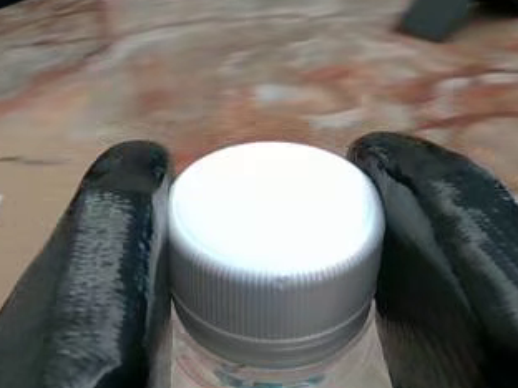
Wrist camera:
Would a 1 cm slot accommodate the white cap located at (274, 219) widthwise? True or false?
False
